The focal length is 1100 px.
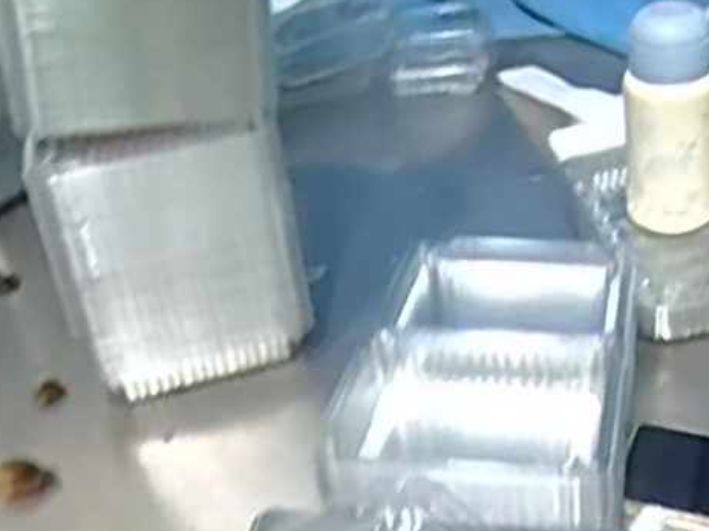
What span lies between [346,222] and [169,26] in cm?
54.3

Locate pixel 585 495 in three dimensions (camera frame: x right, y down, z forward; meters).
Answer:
(0.125, 0.124, 0.587)

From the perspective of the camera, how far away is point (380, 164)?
1.27 meters

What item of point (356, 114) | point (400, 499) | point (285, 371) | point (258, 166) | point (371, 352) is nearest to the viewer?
point (400, 499)

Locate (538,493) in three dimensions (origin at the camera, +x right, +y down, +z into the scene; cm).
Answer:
(9.9, 12.4, 59.0)

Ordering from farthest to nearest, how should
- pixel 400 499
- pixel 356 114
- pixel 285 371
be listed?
pixel 356 114
pixel 285 371
pixel 400 499

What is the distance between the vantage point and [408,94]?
1240mm

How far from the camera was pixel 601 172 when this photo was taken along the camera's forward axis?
39.08 inches

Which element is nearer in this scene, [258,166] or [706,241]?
[258,166]

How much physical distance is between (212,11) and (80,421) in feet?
1.15

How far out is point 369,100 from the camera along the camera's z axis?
4.062 feet

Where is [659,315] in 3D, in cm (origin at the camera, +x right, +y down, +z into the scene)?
(23.1, 3.9, 81.5)

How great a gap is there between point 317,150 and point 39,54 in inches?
21.27

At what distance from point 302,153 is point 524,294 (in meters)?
0.50

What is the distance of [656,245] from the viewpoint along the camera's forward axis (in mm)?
906

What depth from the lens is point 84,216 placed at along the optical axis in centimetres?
78.5

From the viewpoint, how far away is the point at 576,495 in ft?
1.92

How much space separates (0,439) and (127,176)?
24.4cm

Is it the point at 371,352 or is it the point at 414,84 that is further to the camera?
the point at 414,84

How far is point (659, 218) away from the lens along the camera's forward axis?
2.939ft

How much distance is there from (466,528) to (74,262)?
1.227ft

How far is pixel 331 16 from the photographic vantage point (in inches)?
49.79

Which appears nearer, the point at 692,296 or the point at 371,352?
the point at 371,352
